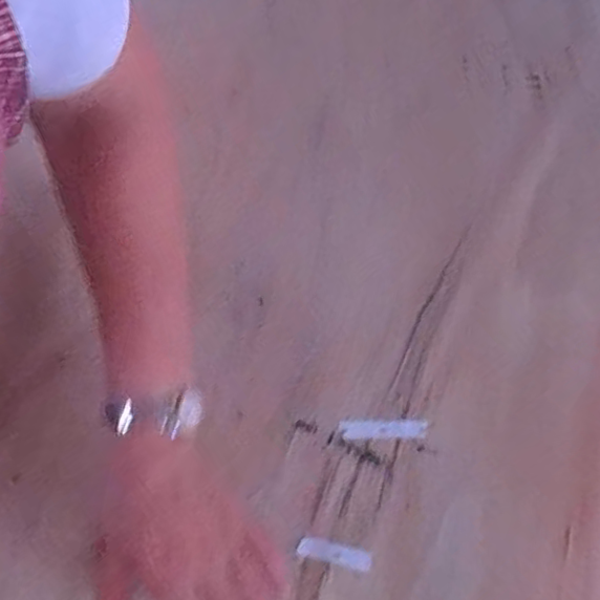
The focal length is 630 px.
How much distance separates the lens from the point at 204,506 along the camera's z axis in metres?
0.415

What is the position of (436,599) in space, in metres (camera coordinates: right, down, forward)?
(0.103, 0.225, 0.470)

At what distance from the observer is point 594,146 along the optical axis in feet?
1.966

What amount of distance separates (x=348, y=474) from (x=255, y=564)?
0.387ft

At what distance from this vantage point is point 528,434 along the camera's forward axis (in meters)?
0.509

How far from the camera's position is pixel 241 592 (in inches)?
15.64

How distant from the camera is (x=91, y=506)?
46.4cm

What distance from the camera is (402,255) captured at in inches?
21.95

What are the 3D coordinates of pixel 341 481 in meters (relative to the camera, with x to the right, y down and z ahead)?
(0.033, 0.144, 0.498)

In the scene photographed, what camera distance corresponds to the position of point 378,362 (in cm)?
53.1

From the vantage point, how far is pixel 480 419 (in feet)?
1.691

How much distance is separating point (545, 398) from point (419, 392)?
10.2 cm

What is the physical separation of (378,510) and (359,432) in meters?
0.061

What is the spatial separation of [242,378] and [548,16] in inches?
20.09

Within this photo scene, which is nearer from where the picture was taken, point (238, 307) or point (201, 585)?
point (201, 585)

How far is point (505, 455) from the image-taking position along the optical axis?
1.669ft

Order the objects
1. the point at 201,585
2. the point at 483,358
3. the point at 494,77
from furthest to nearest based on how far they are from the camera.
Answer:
1. the point at 494,77
2. the point at 483,358
3. the point at 201,585

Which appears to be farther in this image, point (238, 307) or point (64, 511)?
point (238, 307)

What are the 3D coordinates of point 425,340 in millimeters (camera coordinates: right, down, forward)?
(107, 34, 533)

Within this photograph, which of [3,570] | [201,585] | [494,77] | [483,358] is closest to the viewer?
[201,585]

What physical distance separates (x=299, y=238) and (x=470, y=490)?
0.255m

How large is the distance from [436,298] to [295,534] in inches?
8.91

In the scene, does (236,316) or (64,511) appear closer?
(64,511)
